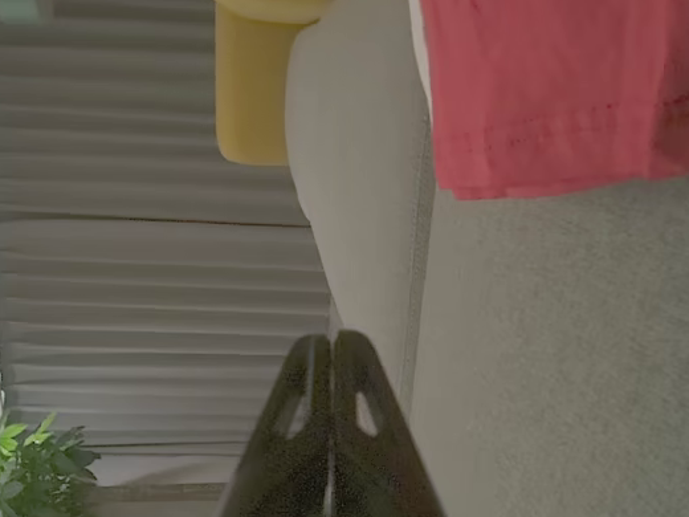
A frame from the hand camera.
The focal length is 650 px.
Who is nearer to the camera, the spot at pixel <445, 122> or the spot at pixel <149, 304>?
the spot at pixel <445, 122>
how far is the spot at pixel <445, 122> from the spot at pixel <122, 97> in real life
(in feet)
about 12.4 feet
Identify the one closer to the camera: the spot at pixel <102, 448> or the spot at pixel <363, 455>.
the spot at pixel <363, 455>
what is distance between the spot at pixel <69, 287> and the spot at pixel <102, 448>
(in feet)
about 3.7 feet
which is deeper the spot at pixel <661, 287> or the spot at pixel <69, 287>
the spot at pixel <69, 287>
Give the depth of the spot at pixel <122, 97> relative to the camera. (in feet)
about 12.1 feet
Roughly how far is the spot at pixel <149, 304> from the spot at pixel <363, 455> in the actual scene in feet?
about 13.5 feet
